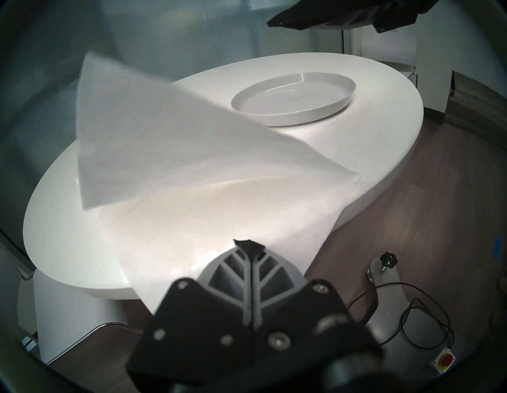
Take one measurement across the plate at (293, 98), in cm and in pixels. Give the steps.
Real span ≈ 17.9 cm
Opposite edges: (235, 109), (355, 89)
Apparent span = √((355 − 235)² + (109 − 89)²) = 122 px
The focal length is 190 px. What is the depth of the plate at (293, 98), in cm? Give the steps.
Depth = focal length × real span / apparent span = 190 × 17.9 / 122 = 27.9 cm
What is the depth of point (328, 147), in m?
0.189
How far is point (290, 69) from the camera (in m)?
0.460
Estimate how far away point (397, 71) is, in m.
0.326
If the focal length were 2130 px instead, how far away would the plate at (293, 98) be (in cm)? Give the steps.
Depth = focal length × real span / apparent span = 2130 × 17.9 / 122 = 312.5 cm
